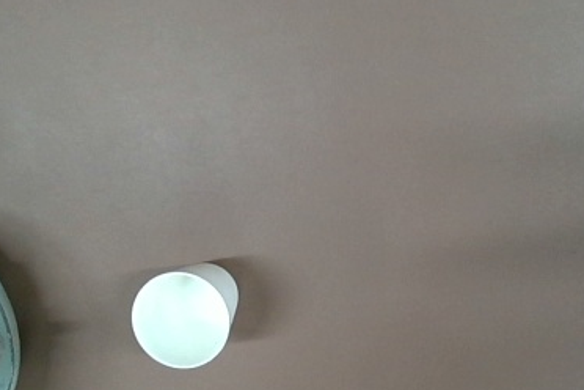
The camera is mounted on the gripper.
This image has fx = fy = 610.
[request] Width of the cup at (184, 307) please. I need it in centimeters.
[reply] 7.9
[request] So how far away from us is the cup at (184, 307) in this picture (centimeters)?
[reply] 46.2
